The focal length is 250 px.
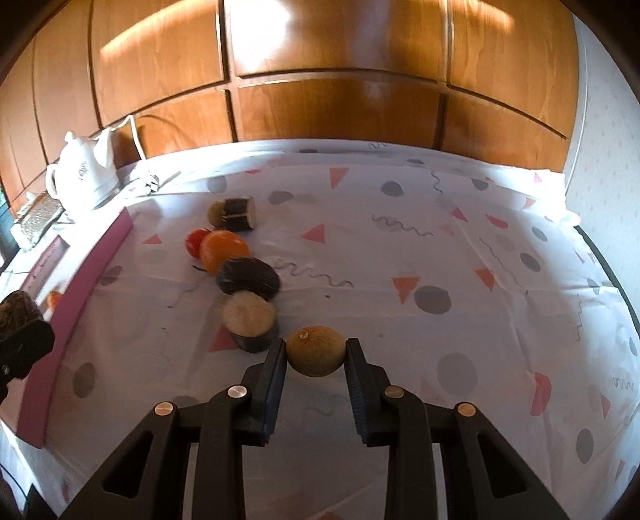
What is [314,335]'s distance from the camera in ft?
0.368

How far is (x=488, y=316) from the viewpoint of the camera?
6.19 inches

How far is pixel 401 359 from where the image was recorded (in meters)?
0.141

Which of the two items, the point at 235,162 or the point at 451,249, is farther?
the point at 235,162

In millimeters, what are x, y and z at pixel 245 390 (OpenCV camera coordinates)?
(-25, 39, 79)

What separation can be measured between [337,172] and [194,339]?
0.820 feet

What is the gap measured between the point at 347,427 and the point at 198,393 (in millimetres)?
88

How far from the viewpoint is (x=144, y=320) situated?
0.159 m

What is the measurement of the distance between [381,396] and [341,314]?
92 millimetres

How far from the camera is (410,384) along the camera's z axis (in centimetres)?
12.8

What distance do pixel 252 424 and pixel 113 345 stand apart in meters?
0.156

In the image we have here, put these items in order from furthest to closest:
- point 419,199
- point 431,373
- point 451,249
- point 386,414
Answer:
point 419,199
point 451,249
point 431,373
point 386,414

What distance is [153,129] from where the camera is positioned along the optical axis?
37.2 cm

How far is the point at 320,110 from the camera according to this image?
36.0 cm

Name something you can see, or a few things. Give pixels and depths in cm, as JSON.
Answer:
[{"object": "small tan round fruit", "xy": [316, 351], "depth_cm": 10.7}, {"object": "tomato", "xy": [194, 242], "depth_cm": 20.3}, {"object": "patterned tablecloth", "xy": [400, 240], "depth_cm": 22.6}, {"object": "cut dark cylinder", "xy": [238, 212], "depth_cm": 22.1}]

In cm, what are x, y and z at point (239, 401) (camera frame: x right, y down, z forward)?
(-2.5, 4.1, 7.2)

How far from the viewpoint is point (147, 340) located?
0.147 metres

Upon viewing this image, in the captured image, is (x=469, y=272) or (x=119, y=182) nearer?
(x=469, y=272)
